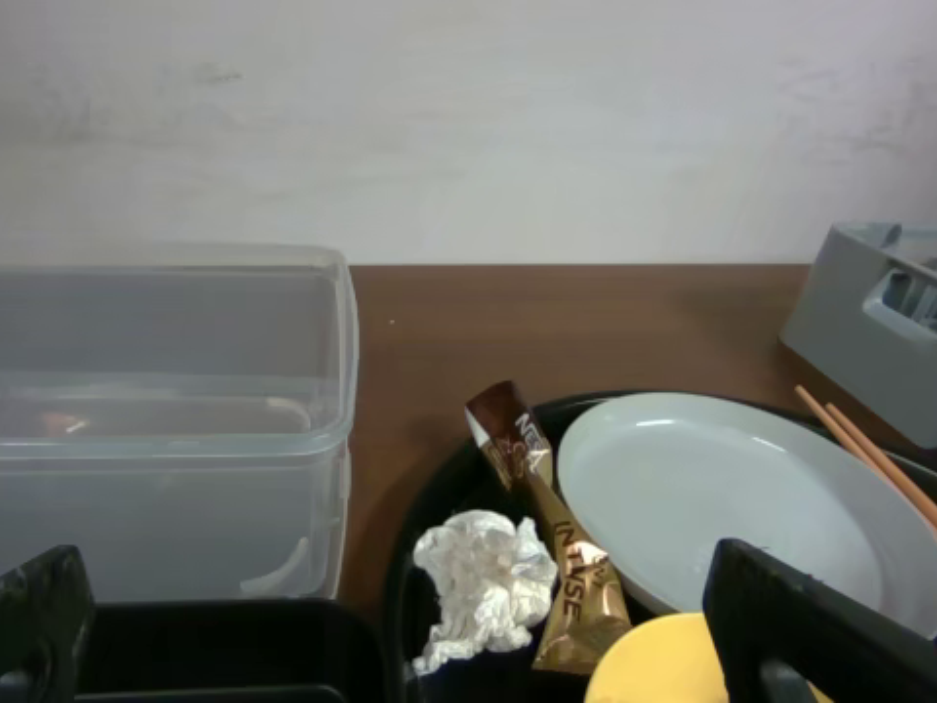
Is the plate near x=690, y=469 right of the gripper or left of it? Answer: Right.
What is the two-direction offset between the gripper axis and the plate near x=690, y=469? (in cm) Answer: 17.2 centimetres right, 15.8 centimetres down.
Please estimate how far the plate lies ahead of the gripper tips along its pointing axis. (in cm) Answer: 24.0 centimetres.
